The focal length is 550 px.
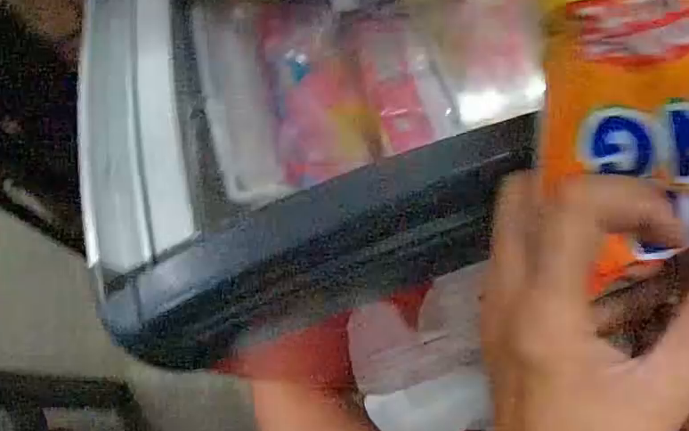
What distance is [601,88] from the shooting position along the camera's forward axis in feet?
0.416

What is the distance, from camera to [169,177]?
24.2 centimetres

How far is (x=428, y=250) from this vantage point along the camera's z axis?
19.2 centimetres

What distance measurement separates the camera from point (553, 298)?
13.6cm

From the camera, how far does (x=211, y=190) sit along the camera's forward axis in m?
0.258

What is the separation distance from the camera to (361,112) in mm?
380

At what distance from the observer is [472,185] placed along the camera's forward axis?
0.617 feet

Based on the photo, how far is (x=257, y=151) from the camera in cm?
33.0

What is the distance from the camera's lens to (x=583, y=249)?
135mm
